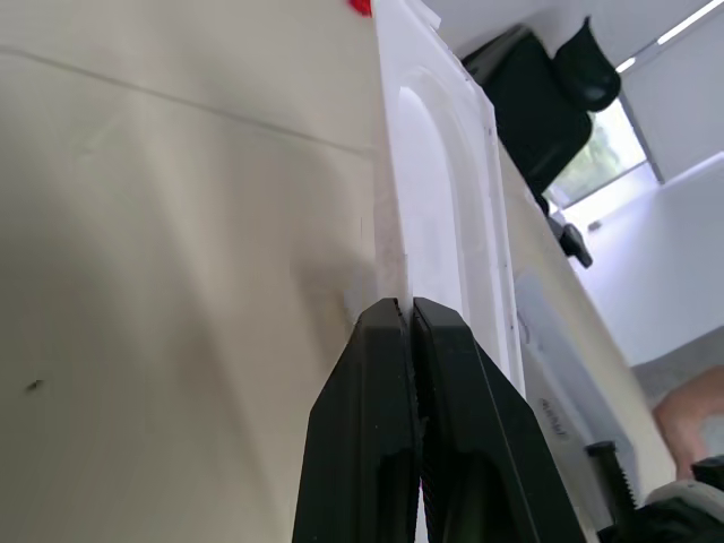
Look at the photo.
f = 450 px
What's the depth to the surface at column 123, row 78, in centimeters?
Somewhere near 18.0cm.
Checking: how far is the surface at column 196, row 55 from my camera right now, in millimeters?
223mm, roughly.
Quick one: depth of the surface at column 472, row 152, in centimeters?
About 17.0cm from the camera.
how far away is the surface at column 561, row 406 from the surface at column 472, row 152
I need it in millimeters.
Roughly 253mm in a straight line.
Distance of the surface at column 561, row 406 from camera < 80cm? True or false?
true
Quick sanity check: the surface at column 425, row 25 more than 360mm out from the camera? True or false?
false
